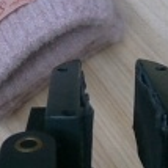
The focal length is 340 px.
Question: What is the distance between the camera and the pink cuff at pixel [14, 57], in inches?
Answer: 4.8 in.

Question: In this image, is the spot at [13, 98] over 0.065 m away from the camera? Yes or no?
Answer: Yes.

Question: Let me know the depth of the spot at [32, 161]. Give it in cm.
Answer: 6.6 cm.

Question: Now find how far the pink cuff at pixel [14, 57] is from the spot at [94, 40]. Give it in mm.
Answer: 36 mm.

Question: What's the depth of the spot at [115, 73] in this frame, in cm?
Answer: 15.6 cm.

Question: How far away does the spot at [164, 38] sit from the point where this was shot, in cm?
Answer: 15.6 cm.

